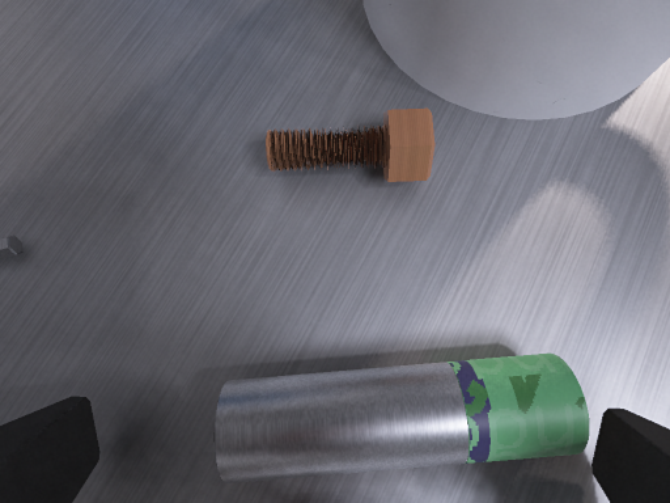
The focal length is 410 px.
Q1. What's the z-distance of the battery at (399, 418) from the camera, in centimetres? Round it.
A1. 7

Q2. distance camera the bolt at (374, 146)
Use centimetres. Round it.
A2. 9

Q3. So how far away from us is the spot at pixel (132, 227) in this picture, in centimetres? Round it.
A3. 10

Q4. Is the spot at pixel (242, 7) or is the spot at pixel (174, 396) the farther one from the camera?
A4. spot at pixel (242, 7)

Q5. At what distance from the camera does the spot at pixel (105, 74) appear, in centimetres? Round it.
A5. 11

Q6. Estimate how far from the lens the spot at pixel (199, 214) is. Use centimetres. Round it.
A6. 10

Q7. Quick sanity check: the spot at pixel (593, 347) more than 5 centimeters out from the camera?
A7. Yes.

